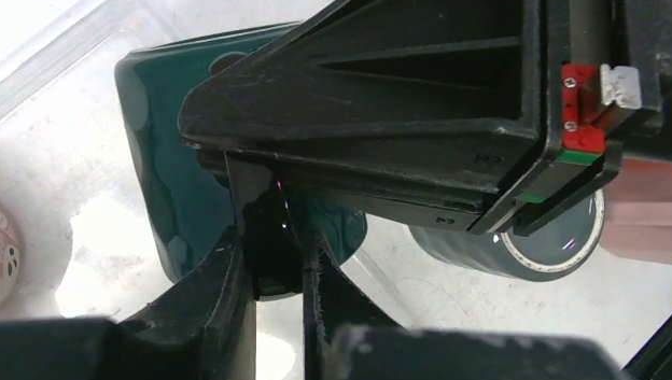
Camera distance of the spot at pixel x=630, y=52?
About 9.2 centimeters
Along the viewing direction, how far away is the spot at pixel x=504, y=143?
About 9.6 centimeters
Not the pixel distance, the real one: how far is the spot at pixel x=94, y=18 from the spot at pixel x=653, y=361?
About 49.2 centimeters
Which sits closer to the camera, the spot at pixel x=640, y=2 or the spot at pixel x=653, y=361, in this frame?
The spot at pixel x=640, y=2
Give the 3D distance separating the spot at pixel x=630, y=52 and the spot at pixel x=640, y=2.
About 1.2 centimeters
